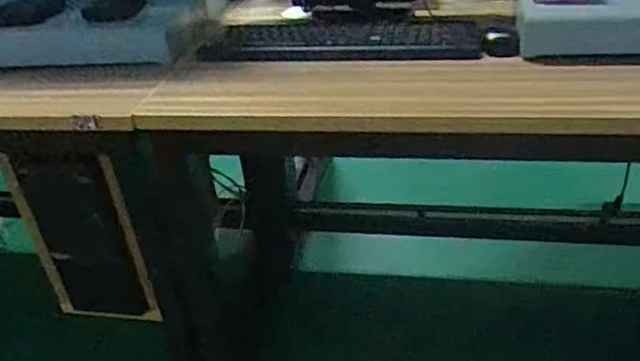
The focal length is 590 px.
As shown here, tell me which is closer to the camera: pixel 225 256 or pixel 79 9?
pixel 79 9

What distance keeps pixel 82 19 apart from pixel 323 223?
0.930 metres

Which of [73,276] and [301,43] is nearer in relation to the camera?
[301,43]

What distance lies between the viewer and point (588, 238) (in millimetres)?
1705

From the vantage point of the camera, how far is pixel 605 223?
1661 mm

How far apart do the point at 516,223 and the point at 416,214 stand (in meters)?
0.303

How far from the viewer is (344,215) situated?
1809mm

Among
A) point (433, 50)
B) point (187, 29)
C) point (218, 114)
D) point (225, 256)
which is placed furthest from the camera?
point (225, 256)

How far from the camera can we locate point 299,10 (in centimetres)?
129.2

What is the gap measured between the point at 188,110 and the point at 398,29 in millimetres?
406

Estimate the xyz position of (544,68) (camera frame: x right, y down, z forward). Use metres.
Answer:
(0.351, -0.175, 0.940)

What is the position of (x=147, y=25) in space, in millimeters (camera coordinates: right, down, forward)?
(-333, -299, 1149)

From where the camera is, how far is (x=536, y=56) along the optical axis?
96.5cm

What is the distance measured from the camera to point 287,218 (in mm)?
1682

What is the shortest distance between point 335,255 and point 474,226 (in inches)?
16.69

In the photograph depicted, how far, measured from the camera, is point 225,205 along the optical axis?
65.03 inches

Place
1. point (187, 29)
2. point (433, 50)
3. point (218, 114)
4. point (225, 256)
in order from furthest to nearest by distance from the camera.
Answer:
1. point (225, 256)
2. point (187, 29)
3. point (433, 50)
4. point (218, 114)

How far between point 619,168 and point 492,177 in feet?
1.112

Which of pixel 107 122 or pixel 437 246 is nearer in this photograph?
pixel 107 122

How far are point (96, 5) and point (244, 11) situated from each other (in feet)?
1.013

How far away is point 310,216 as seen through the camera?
183.0 centimetres

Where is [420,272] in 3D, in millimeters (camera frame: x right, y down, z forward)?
(303, 278, 1795)

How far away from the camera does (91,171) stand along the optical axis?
1132mm
